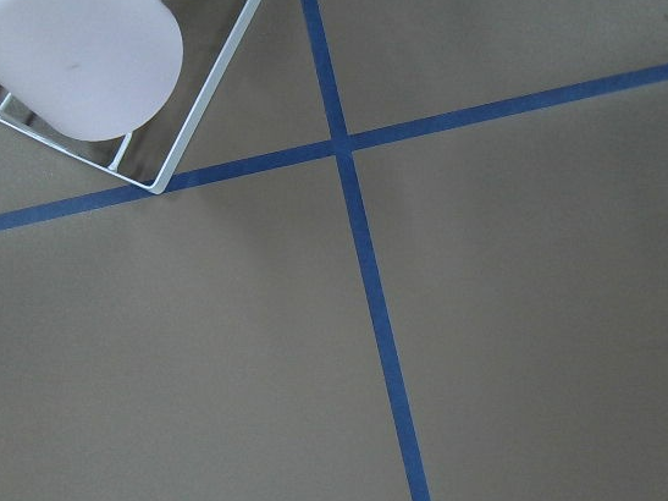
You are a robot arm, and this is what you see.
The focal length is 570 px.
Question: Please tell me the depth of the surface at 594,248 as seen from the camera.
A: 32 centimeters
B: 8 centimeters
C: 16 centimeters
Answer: A: 32 centimeters

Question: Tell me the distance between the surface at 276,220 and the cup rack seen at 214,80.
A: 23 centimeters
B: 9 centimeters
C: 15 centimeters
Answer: B: 9 centimeters

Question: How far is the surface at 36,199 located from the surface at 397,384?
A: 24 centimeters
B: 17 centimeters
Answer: A: 24 centimeters

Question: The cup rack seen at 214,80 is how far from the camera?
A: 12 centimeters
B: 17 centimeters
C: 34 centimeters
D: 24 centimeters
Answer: C: 34 centimeters

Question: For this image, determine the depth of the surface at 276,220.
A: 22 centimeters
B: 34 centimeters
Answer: B: 34 centimeters

